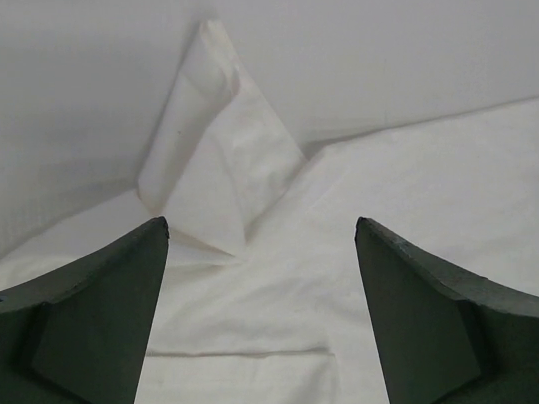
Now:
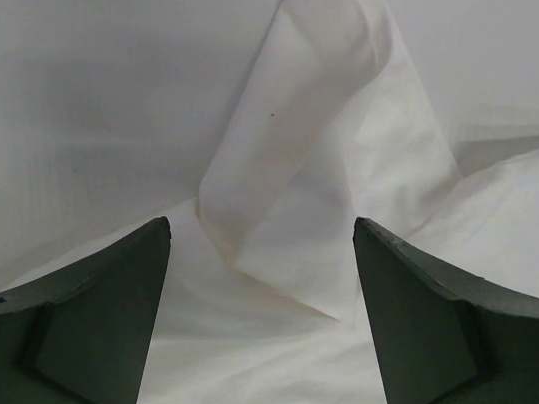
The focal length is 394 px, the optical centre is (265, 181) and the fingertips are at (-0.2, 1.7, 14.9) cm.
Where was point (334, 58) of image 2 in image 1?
[211, 97]
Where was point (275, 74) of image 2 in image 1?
[179, 109]
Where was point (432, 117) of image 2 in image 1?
[283, 128]
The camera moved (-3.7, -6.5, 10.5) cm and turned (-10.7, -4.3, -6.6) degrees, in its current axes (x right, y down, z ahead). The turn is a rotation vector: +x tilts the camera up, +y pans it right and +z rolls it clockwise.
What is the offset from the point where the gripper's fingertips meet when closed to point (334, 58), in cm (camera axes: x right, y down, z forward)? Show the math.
In image 1: (211, 97)
Lens distortion: small
With the camera's turn undone = (211, 97) rotated by (10.7, 4.3, 6.6) degrees = (253, 13)
Disparity in x = 253 - 334 = -81 px
Pixels from centre = 253 - 265 = -12 px
Depth = (focal length * move right - pixels from centre * move ahead) / disparity = (394 * (-3.7) - (-12) * 10.5) / (-81) = (-1457.8 - (-126)) / (-81) = -1331.8 / (-81) = 16.4 cm
Right of the camera = (x - centre x) * depth / focal length = (334 - 265) * 16.4 / 394 = 2.9 cm
Down from the camera = (y - centre y) * depth / focal length = (58 - 181) * 16.4 / 394 = -5.1 cm
Offset = (right, down, depth) - fingertips = (2.9, -5.1, 16.4) - (-0.2, 1.7, 14.9) = (3.1, -6.8, 1.5) cm
Between the fingers? no
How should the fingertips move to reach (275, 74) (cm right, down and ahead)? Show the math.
In image 1: (179, 109)
Lens distortion: small
With the camera's turn undone = (179, 109) rotated by (10.7, 4.3, 6.6) degrees = (219, 23)
Disparity in x = 219 - 275 = -56 px
Pixels from centre = 219 - 265 = -46 px
Depth = (focal length * move right - pixels from centre * move ahead) / disparity = (394 * (-3.7) - (-46) * 10.5) / (-56) = (-1457.8 - (-483)) / (-56) = -974.8 / (-56) = 17.4 cm
Right of the camera = (x - centre x) * depth / focal length = (275 - 265) * 17.4 / 394 = 0.4 cm
Down from the camera = (y - centre y) * depth / focal length = (74 - 181) * 17.4 / 394 = -4.7 cm
Offset = (right, down, depth) - fingertips = (0.4, -4.7, 17.4) - (-0.2, 1.7, 14.9) = (0.6, -6.4, 2.5) cm
Between the fingers? no
